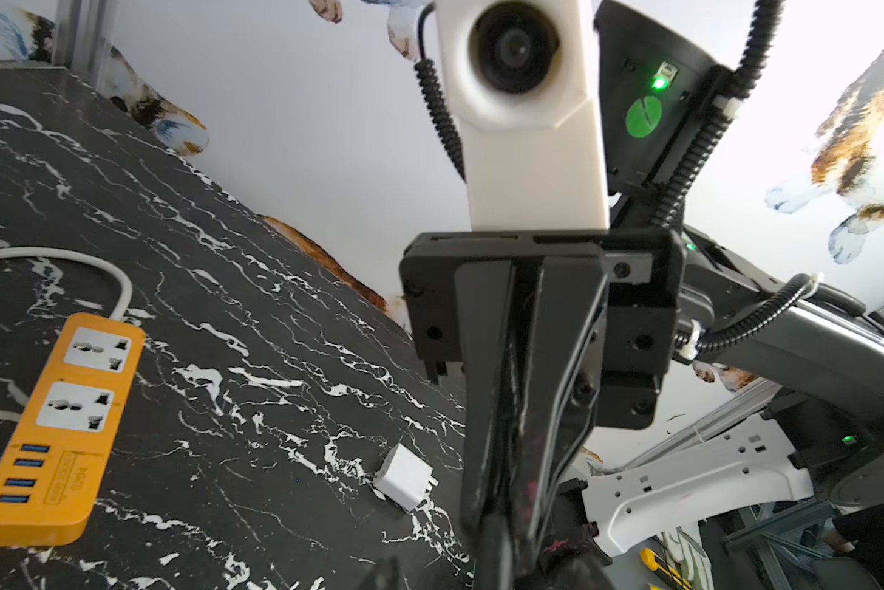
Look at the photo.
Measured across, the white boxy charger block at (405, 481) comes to 6.0 cm.
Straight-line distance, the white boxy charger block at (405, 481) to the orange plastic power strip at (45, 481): 27.7 cm.
